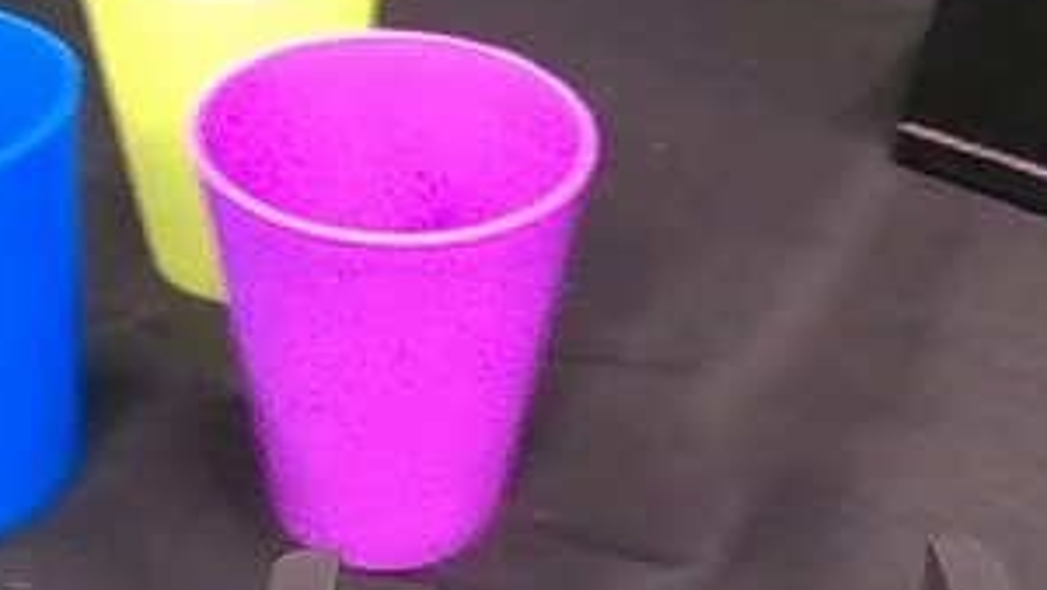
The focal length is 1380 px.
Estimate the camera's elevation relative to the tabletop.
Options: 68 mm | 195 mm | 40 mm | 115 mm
195 mm
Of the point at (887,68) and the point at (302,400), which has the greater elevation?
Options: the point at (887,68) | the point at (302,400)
the point at (302,400)
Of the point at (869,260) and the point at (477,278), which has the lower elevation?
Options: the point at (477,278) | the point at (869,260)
the point at (869,260)
